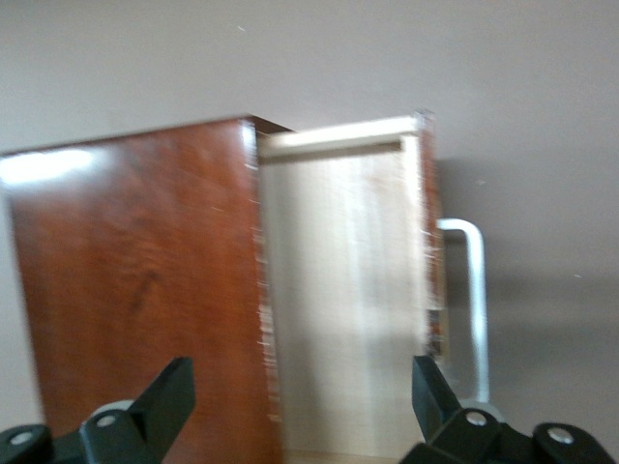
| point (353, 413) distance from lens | 36.8 centimeters |
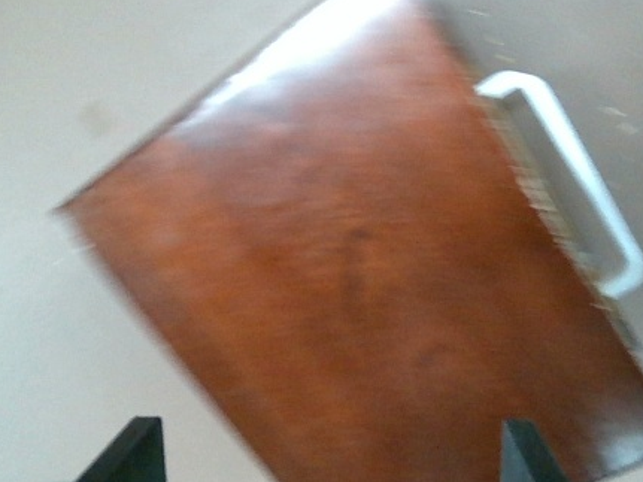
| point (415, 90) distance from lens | 30.9 centimeters |
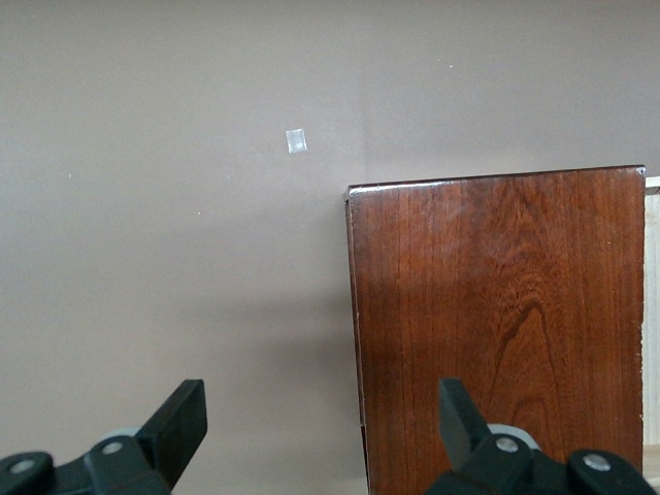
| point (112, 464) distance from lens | 10.0 centimeters |
